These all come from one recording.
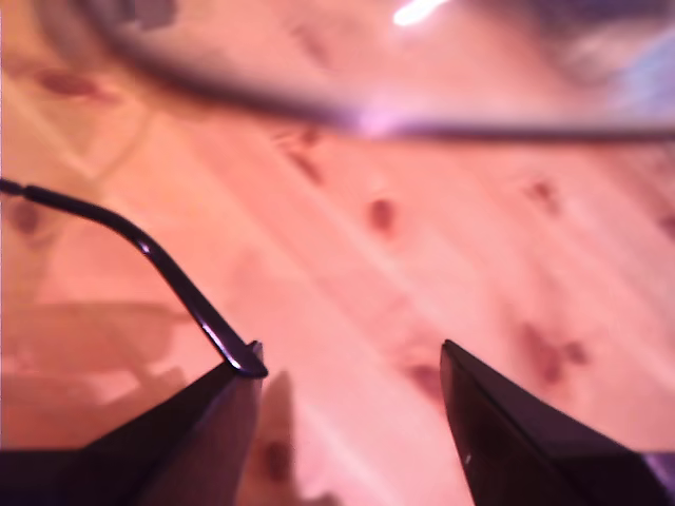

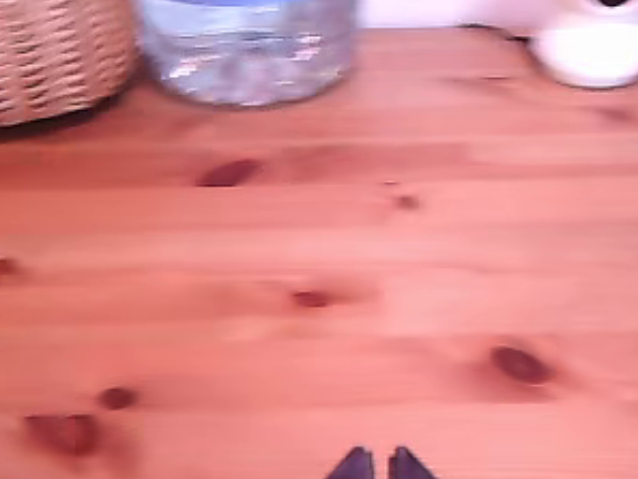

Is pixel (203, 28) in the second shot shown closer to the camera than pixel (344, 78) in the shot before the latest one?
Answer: No.
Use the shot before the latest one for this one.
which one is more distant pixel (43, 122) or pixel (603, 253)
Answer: pixel (603, 253)
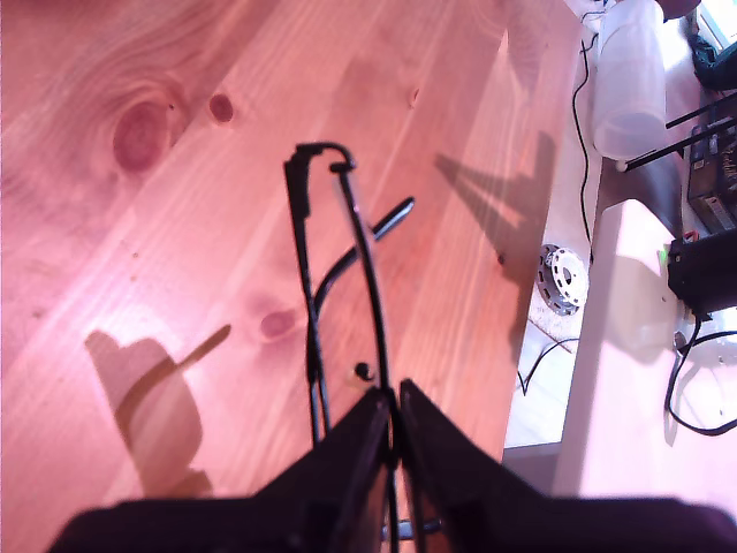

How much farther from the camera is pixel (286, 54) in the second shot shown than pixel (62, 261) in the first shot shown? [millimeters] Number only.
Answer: 431
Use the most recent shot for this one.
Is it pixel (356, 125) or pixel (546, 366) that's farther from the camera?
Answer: pixel (546, 366)
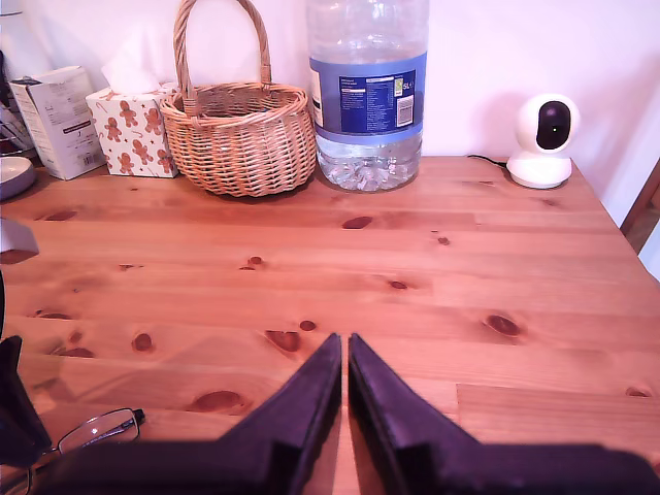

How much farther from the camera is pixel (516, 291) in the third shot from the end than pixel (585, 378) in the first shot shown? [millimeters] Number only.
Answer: 173
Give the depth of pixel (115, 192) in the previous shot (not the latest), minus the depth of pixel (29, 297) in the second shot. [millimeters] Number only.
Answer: -302
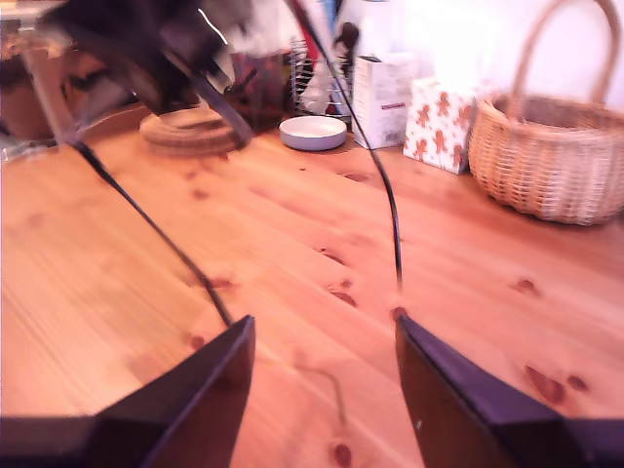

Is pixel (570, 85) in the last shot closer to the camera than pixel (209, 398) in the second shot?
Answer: No.
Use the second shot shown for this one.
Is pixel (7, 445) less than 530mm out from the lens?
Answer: Yes.
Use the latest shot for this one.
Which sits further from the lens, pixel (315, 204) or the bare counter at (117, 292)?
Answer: pixel (315, 204)
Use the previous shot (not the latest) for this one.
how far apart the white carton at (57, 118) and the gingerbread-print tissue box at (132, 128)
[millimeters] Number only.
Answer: 119
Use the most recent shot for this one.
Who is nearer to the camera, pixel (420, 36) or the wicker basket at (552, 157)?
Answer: wicker basket at (552, 157)
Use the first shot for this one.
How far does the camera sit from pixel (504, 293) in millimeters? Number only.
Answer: 320
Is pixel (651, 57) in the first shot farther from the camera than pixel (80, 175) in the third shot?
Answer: Yes.
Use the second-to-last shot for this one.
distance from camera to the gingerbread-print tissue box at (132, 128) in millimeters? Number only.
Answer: 707
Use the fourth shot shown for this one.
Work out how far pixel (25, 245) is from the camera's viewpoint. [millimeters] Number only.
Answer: 306
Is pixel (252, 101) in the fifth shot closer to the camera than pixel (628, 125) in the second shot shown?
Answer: No.
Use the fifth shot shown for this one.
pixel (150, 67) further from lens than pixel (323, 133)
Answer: No.
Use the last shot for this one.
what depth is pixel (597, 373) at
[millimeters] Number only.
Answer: 367
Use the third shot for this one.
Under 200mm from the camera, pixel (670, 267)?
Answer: No.
